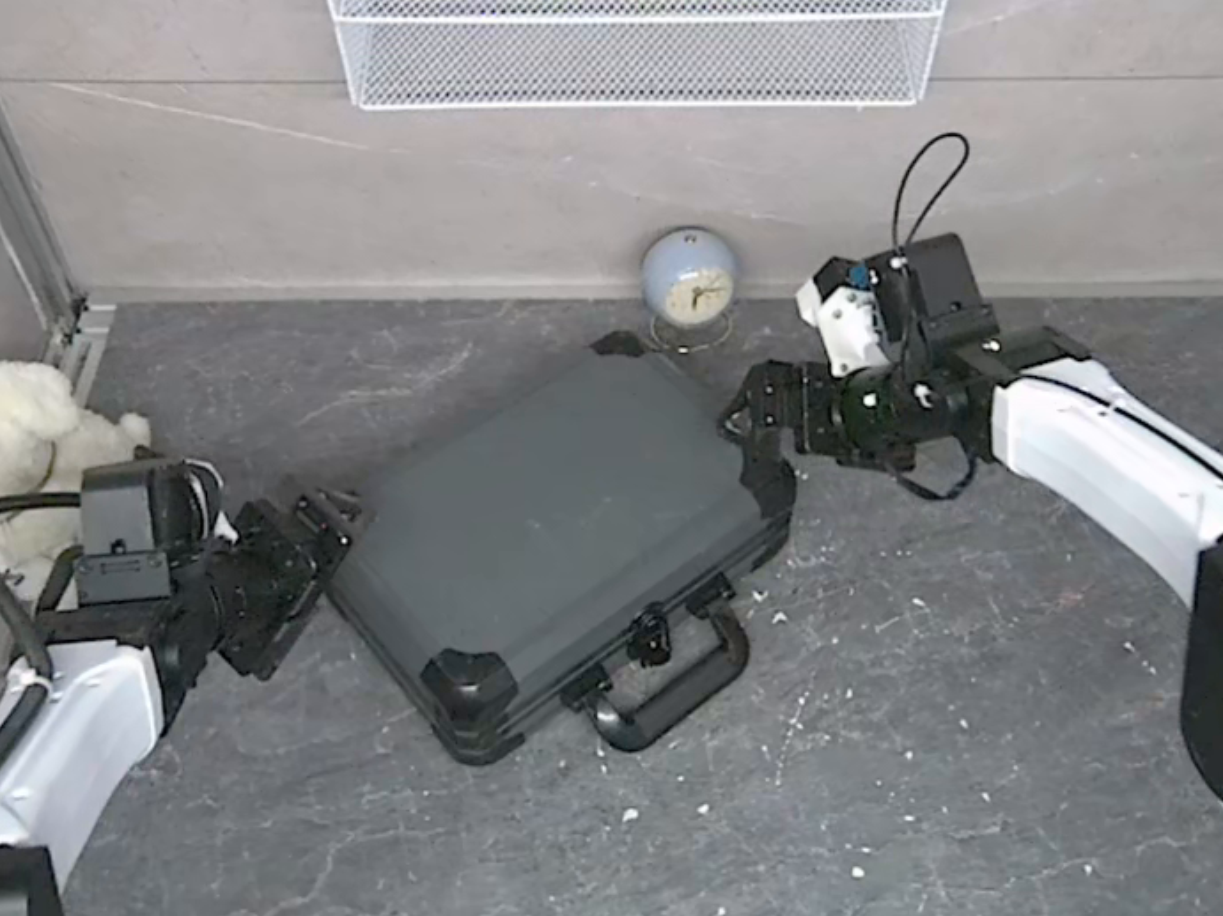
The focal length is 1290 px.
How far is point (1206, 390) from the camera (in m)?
1.167
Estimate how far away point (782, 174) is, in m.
1.174
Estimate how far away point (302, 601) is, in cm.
80.9
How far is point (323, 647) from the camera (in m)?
0.989
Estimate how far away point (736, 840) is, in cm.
89.9
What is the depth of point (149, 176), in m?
1.177
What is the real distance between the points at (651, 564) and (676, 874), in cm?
21.3
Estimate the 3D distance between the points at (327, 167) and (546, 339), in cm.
25.1
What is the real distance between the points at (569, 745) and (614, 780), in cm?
4.2
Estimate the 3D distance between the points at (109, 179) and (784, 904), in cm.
84.4
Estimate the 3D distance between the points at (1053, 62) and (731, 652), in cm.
55.8
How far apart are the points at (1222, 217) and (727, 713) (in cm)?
67.3
